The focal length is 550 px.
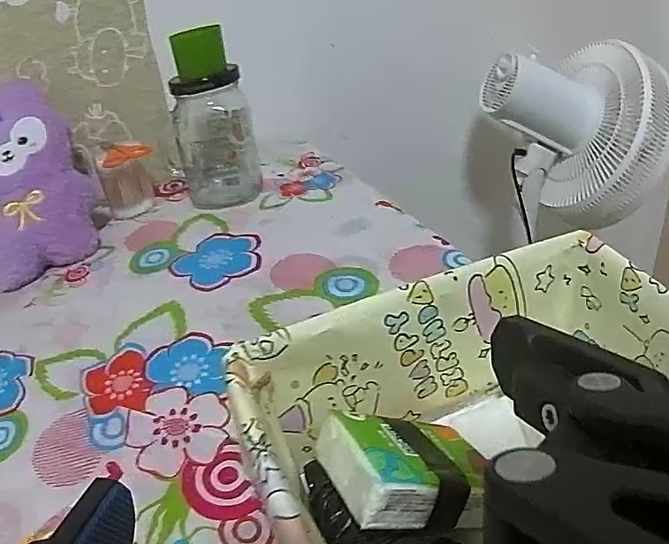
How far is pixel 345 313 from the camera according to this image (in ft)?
0.747

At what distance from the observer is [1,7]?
0.477 m

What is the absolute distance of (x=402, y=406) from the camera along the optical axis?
259 mm

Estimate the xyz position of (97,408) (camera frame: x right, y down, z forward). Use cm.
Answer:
(-16.0, 8.8, 33.4)

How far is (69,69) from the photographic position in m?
0.551

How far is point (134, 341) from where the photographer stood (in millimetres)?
391

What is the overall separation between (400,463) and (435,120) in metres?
0.694

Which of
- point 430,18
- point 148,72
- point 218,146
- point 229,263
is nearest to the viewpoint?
point 229,263

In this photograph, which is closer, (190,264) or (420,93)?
(190,264)

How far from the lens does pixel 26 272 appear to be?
48.5 centimetres

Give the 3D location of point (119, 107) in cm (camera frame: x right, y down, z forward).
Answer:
(-25.6, -20.3, 60.1)

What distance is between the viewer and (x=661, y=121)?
0.589 m

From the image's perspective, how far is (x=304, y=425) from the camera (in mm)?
241

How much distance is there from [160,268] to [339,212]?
17.7 cm

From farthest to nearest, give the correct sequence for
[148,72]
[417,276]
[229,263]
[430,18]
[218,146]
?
[430,18] → [148,72] → [218,146] → [229,263] → [417,276]

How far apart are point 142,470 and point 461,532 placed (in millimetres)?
184

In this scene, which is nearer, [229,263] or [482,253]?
[229,263]

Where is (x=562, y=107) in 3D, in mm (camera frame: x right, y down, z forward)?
(300, -225, 658)

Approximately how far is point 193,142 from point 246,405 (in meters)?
0.397

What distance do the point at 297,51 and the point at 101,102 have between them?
254 millimetres

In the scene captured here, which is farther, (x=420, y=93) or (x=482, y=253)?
(x=482, y=253)

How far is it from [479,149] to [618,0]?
431mm

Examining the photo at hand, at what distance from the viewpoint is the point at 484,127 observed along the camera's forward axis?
2.799 feet
